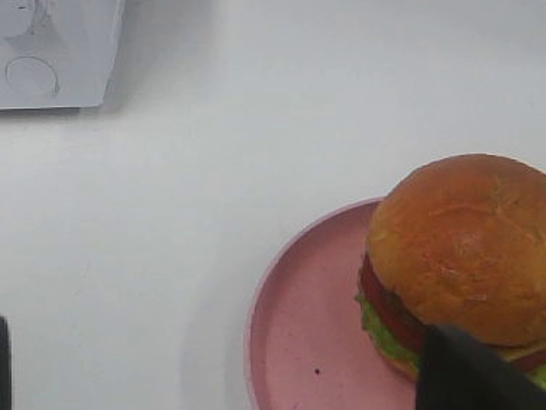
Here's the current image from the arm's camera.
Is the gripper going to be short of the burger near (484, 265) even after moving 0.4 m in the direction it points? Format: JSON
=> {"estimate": false}
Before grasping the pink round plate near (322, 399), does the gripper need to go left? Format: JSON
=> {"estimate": false}
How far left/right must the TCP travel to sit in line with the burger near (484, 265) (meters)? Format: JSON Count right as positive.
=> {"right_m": 0.118}
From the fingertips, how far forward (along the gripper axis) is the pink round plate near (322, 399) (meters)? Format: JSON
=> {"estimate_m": 0.205}
